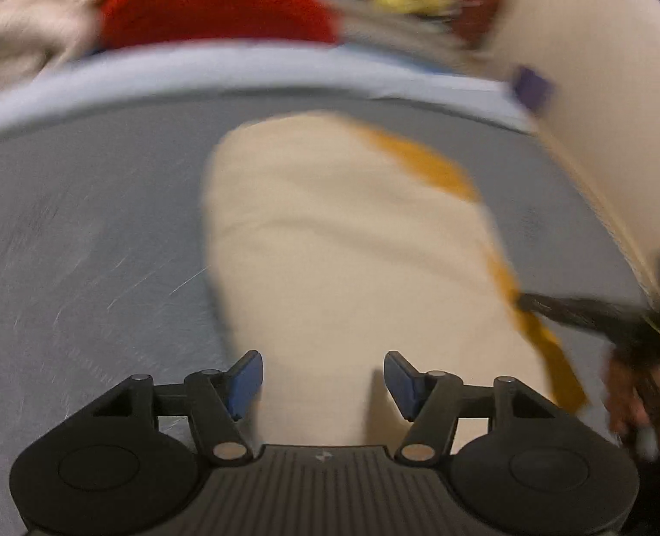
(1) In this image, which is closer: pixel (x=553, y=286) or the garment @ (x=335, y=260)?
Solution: The garment @ (x=335, y=260)
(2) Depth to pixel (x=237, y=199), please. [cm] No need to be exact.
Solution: Roughly 21 centimetres
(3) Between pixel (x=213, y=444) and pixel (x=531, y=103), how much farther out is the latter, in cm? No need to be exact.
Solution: Roughly 108 centimetres
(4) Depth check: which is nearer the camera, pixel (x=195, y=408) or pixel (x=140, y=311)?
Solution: Pixel (x=195, y=408)
